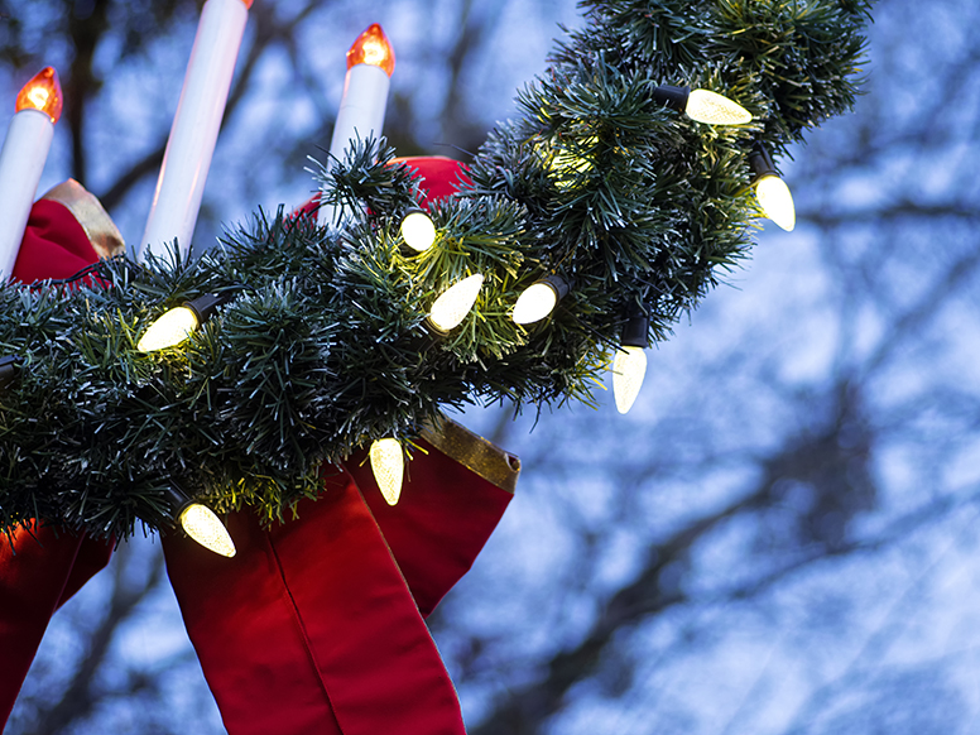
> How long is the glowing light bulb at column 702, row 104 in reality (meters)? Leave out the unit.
0.068
